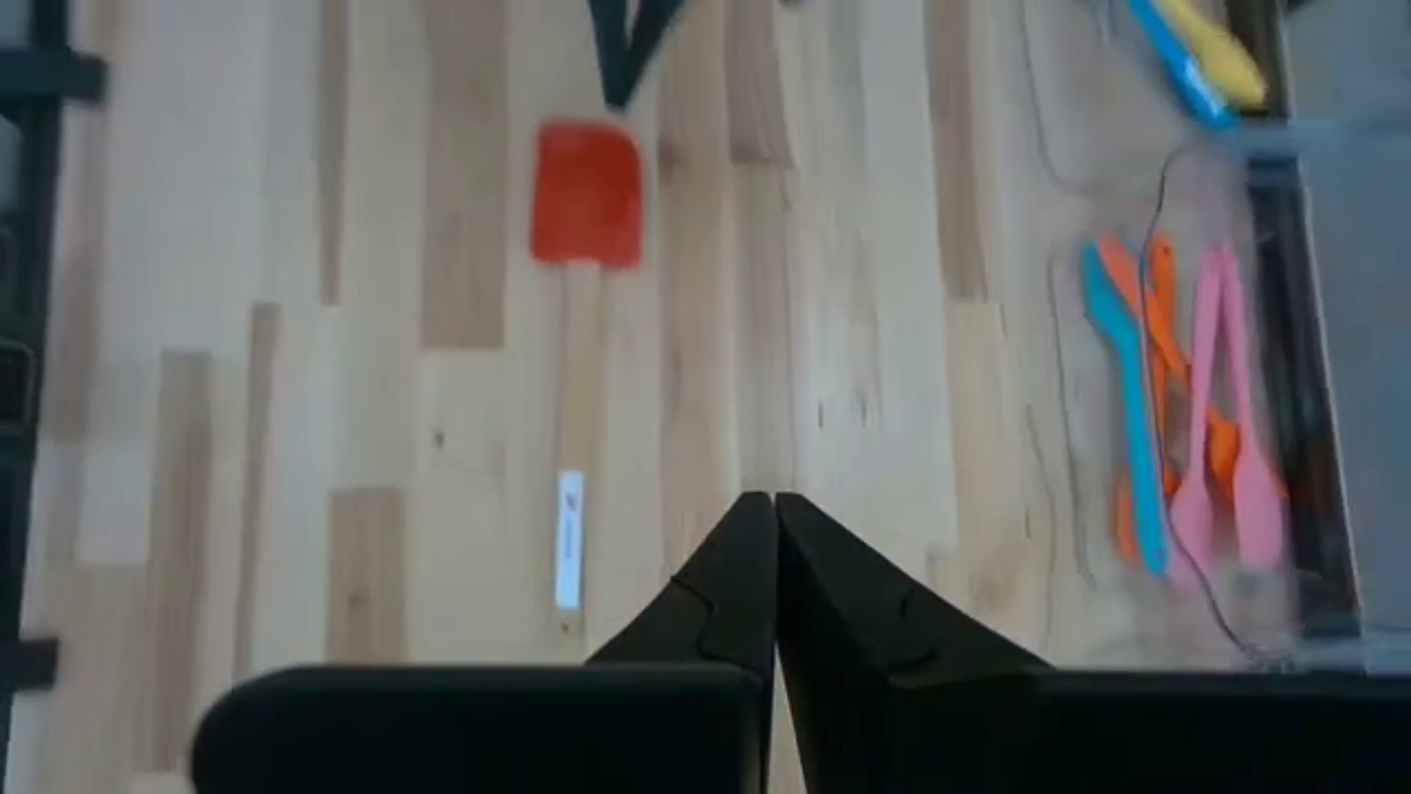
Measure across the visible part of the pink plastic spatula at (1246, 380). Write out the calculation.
Real size ≈ 20.1 cm
Edge pixels: (1235, 256), (1263, 567)
Size in pixels = sqrt((1263 - 1235)^2 + (567 - 256)^2) = 312 px
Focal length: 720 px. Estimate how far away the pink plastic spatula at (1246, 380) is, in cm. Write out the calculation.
Depth = focal length * real size / size in pixels = 720 * 20.1 / 312 = 46.4 cm
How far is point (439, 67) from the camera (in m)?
0.41
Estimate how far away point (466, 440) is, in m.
0.39
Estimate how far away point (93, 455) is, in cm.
36.4
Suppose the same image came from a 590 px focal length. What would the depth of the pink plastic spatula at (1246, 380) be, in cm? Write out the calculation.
Depth = focal length * real size / size in pixels = 590 * 20.1 / 312 = 38.0 cm
